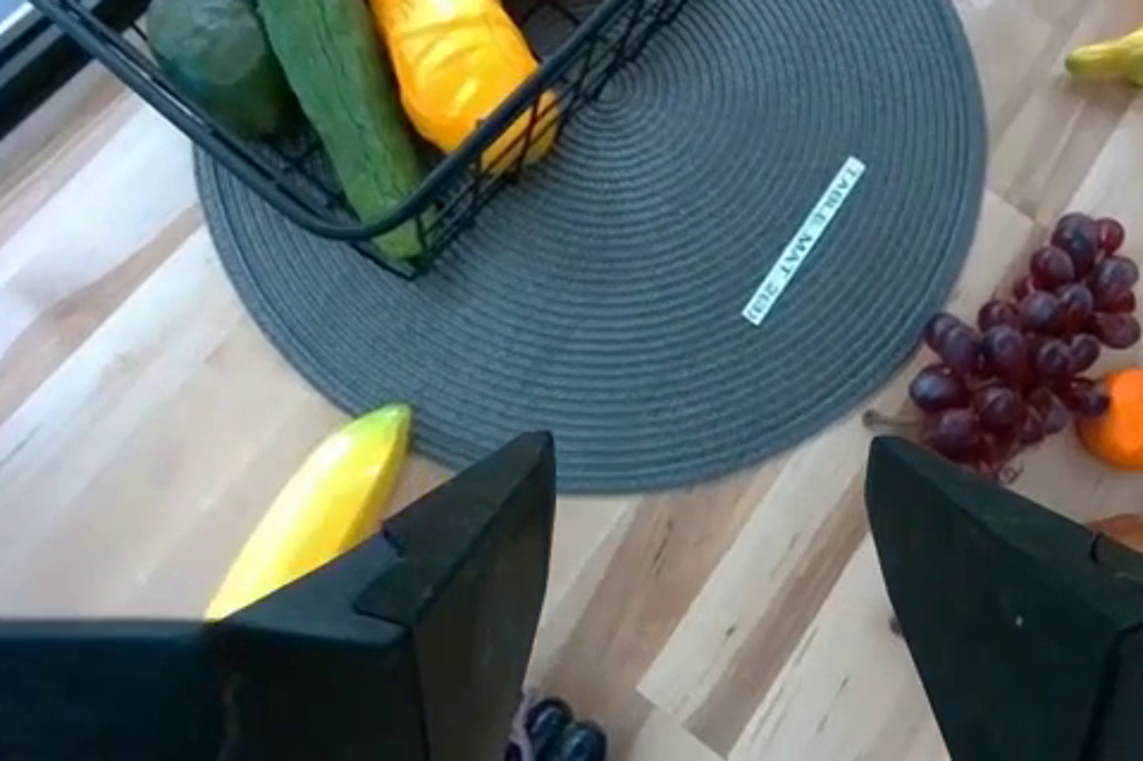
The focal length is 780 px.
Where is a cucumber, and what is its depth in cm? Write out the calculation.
Position in the image: (313, 13)
Opposite edges: (283, 68), (376, 33)
Span in pixels = sqrt((376 - 283)**2 + (68 - 33)**2) = 99 px
True span ~ 3.9 cm
Distance = focal length * true span / span in pixels = 780 * 3.9 / 99 = 30.7 cm
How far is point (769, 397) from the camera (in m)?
0.331
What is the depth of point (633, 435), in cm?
32.3
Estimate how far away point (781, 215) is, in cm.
35.2
